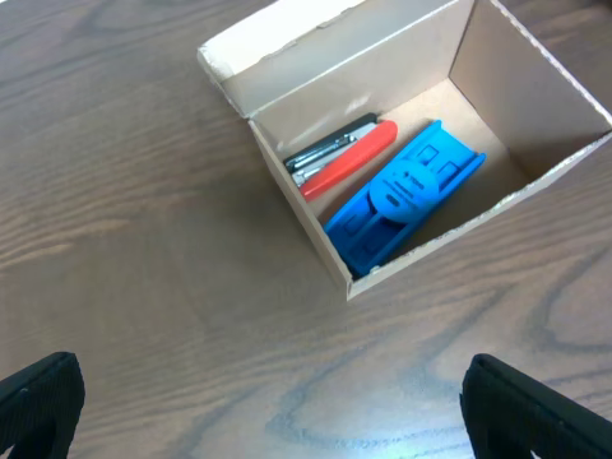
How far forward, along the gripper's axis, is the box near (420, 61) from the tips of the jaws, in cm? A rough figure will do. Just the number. 29
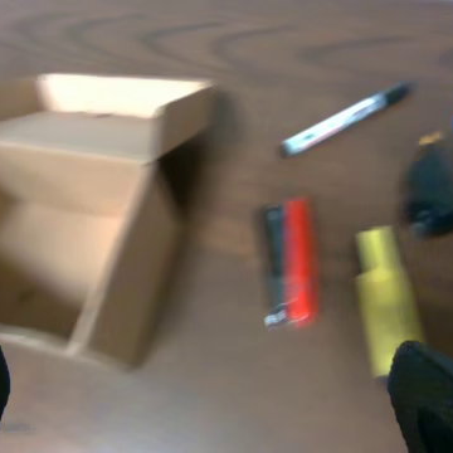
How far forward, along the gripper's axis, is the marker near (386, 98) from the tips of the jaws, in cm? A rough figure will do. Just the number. 33
